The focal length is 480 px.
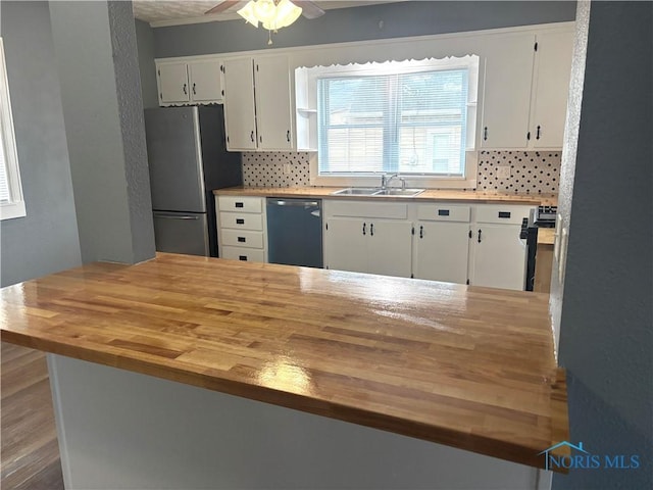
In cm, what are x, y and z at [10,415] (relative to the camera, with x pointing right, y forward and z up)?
(-159, 242, -86)

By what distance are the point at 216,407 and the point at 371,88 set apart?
3.79 meters

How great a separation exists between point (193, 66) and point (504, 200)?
315 centimetres

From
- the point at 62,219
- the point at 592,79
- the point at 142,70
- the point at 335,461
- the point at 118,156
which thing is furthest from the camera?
the point at 142,70

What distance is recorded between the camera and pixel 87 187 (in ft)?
5.90

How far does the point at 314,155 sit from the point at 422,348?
3.87 m

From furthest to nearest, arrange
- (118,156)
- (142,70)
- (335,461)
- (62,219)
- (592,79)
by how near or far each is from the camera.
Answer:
1. (142,70)
2. (62,219)
3. (118,156)
4. (335,461)
5. (592,79)

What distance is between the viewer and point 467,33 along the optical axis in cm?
383

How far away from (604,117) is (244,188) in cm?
415

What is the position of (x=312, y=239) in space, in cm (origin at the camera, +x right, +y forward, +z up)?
(-12, 428, 5)

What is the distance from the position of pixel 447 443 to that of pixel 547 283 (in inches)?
60.9

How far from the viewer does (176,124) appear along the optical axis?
4332mm

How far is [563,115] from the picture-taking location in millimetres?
3615

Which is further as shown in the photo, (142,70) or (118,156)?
(142,70)

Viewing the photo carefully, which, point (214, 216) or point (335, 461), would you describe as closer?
point (335, 461)

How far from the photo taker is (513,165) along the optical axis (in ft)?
13.4

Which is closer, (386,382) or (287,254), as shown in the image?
(386,382)

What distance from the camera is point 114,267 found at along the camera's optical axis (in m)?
1.76

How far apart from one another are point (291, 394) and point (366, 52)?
385 cm

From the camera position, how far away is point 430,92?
427cm

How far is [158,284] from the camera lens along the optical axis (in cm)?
157

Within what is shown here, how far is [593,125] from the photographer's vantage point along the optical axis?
0.87 metres

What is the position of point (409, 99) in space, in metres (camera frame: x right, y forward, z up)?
(0.75, 4.35, 1.31)
